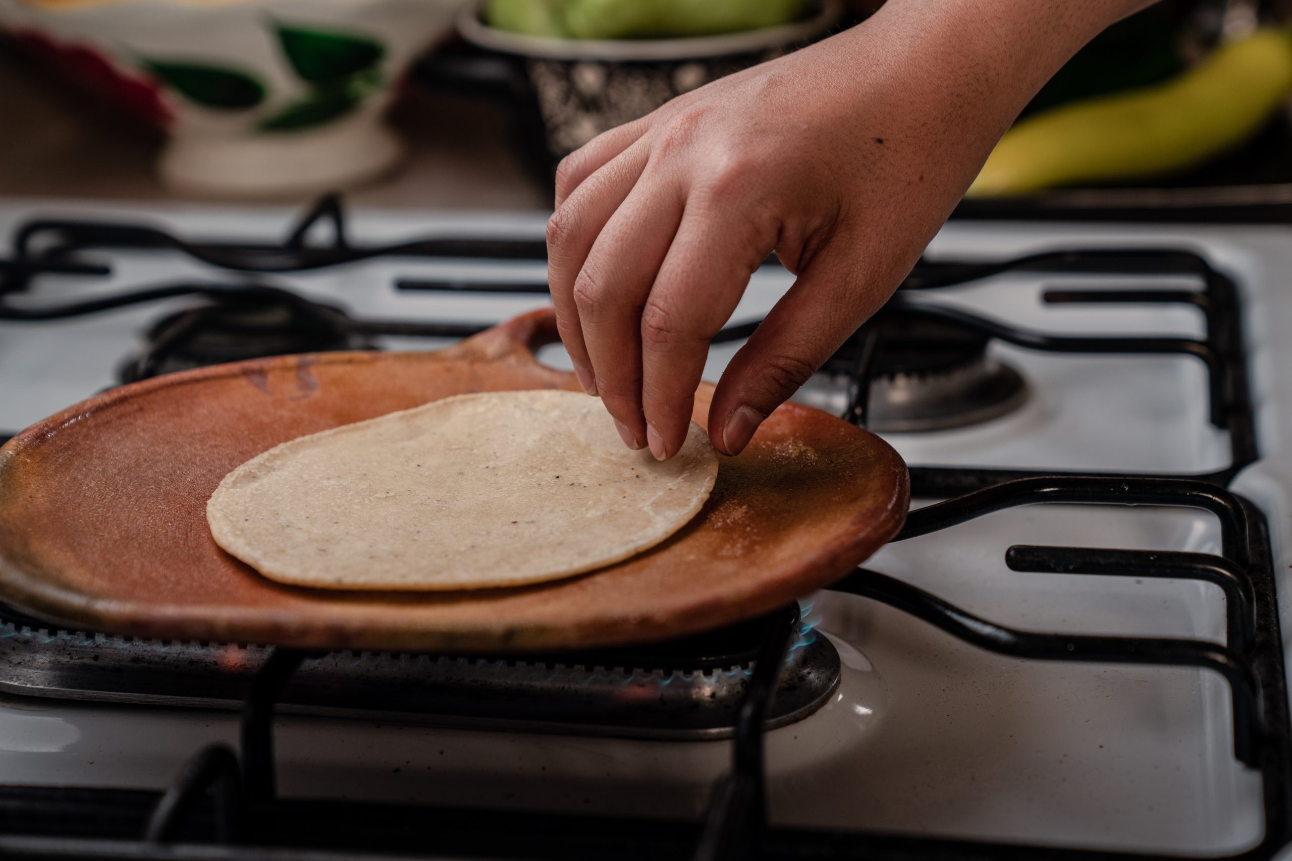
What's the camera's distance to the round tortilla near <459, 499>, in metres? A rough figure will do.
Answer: 0.52 m
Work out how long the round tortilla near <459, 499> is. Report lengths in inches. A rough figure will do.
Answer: 6 in
